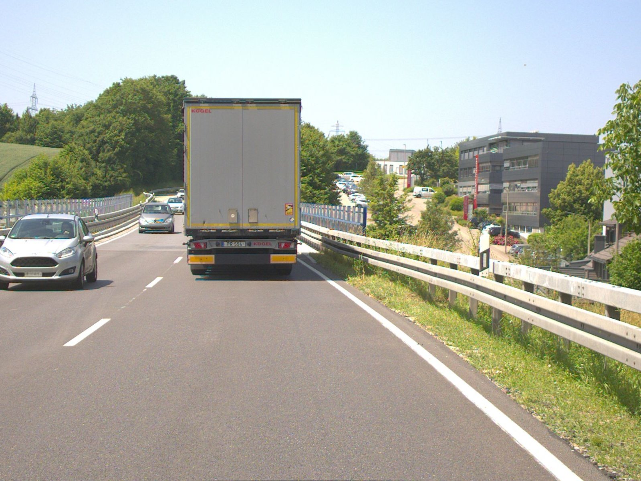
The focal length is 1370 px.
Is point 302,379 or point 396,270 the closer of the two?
point 302,379

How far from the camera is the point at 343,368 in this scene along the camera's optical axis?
541 inches

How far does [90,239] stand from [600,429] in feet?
62.6

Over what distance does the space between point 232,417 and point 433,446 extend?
75.3 inches

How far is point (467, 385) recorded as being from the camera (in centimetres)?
1239

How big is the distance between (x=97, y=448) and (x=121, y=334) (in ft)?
28.4

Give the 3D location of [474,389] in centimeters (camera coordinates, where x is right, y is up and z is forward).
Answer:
(134, -129, 1200)

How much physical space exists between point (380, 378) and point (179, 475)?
16.2 feet

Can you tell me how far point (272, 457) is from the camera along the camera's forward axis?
855cm

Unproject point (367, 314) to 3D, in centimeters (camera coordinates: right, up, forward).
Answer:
(70, -110, 2062)

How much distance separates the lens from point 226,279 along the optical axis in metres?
29.8

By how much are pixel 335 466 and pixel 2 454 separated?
212 centimetres

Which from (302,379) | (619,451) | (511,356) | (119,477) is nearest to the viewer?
(119,477)

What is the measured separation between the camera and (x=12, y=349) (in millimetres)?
15098

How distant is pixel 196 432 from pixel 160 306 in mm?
12362

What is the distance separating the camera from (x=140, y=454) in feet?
28.6

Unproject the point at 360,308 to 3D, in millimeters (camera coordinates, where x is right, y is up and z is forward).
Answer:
(642, -1077, 21962)

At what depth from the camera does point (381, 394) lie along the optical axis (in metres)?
11.7

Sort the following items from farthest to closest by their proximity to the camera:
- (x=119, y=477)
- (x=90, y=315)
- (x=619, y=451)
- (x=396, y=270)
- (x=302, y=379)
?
(x=396, y=270) > (x=90, y=315) > (x=302, y=379) > (x=619, y=451) > (x=119, y=477)

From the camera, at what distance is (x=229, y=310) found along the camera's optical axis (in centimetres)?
2131

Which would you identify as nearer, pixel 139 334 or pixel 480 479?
pixel 480 479

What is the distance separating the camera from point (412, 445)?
9.03m

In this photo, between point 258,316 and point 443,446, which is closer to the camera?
point 443,446
